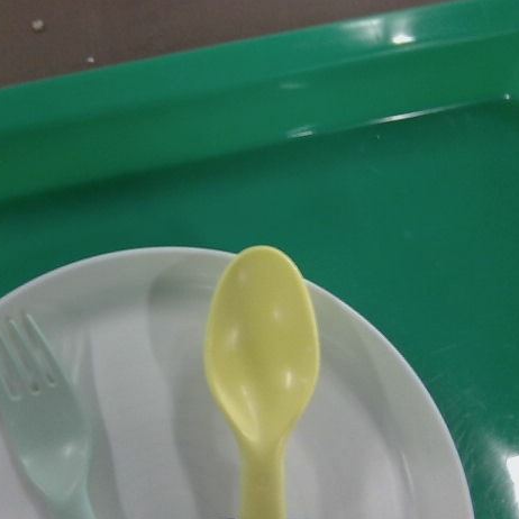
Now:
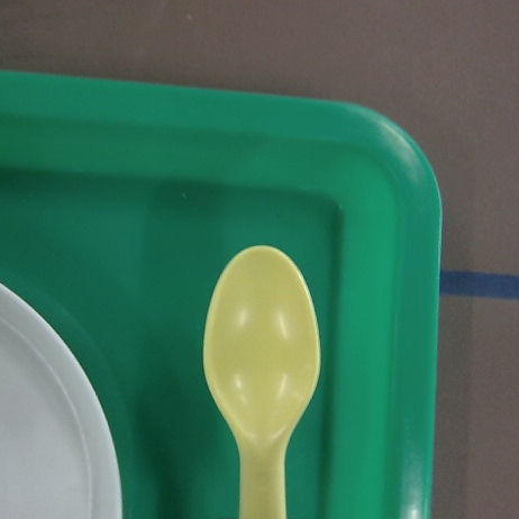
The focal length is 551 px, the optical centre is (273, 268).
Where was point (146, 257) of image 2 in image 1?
[362, 209]
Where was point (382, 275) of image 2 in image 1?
out of view
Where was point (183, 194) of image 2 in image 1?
[376, 138]
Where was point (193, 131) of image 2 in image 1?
[397, 59]
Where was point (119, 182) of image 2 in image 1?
[311, 144]
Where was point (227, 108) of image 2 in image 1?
[425, 24]
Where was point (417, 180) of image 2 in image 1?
out of view
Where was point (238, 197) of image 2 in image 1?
[429, 124]
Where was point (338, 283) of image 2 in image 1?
out of view
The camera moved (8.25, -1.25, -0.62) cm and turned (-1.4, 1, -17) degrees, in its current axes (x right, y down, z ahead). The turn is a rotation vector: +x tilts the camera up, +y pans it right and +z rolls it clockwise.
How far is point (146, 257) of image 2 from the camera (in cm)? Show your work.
In image 1: (362, 209)
Lens distortion: small
Without the rotation = (362, 209) rotated by (1.4, -1, 17) degrees = (368, 223)
Disparity in x = 368 - 146 = 222 px
Pixels from centre = 368 - 273 = 95 px
Depth = (focal length · move right - pixels from centre · move ahead) / disparity = (551 · 8.25 - 95 · (-0.62)) / 222 = (4545.75 - (-58.9)) / 222 = 4604.65 / 222 = 20.7 cm
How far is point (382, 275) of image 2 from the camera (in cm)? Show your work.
In image 1: out of view, so can't triangulate
Depth by eye ≈ 19.7 cm
